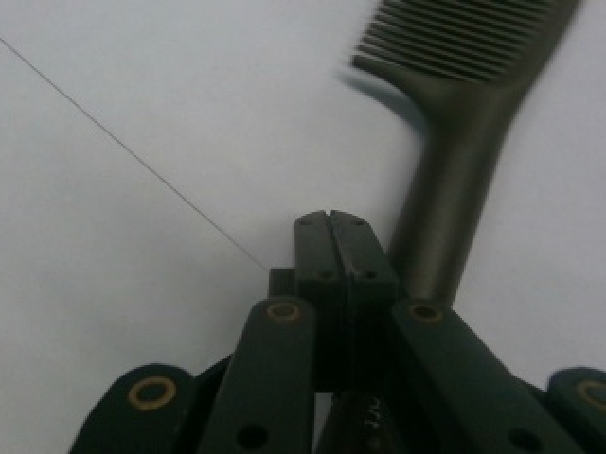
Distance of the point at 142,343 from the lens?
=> 0.115 m
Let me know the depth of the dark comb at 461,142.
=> 0.108 m
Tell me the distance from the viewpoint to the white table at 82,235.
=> 0.120 m
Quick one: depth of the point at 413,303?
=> 0.072 m
